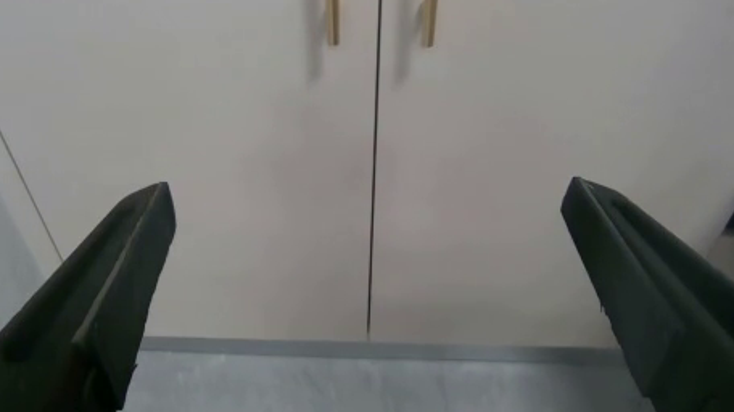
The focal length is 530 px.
Find which of the spot at column 168, row 164 and the spot at column 401, row 41 lies farther from the camera.
The spot at column 168, row 164
Who's closer to the camera, the spot at column 203, row 198 or the spot at column 239, row 5?
The spot at column 239, row 5
Out of the closed cabinet doors at column 222, row 135 and the spot at column 433, row 350, which is closer in?
The closed cabinet doors at column 222, row 135
